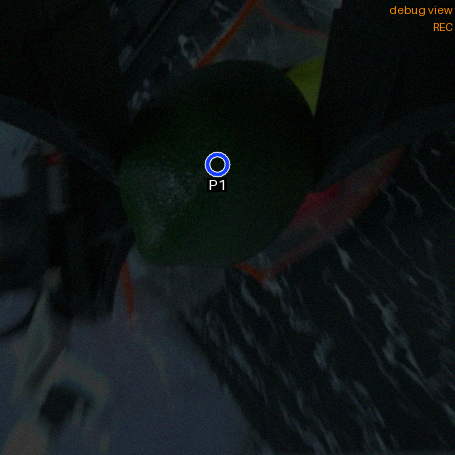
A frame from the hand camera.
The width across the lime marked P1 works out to 6.3 cm.
